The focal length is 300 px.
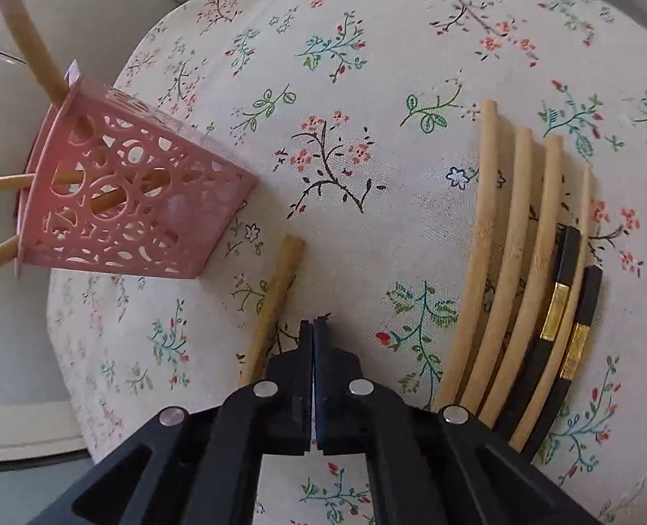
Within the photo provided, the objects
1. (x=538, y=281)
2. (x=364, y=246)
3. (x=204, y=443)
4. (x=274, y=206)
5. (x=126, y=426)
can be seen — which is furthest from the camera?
(x=126, y=426)

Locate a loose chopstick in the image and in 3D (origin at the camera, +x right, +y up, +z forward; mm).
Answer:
(270, 305), at (-24, -20, 136)

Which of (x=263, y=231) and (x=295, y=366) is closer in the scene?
(x=295, y=366)

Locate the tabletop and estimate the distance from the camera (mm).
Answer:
(367, 33), 131 mm

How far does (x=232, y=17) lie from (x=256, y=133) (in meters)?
0.151

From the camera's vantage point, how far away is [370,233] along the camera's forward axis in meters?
0.122

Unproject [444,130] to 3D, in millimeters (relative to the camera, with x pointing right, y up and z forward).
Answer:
(52, 56, 112)

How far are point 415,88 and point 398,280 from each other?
3.51 inches

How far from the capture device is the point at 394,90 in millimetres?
123

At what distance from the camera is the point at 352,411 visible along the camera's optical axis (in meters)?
0.074

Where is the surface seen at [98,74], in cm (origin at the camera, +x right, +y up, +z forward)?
(-70.9, 59.6, 60.1)

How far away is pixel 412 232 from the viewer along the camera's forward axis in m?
0.115

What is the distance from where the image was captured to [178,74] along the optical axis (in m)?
0.199

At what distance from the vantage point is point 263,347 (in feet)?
0.447

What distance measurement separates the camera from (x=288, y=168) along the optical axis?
0.142 meters

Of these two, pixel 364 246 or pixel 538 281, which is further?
pixel 364 246

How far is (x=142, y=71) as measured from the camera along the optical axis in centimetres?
22.1

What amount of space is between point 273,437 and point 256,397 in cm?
1.2

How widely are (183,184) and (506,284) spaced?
13.4 centimetres
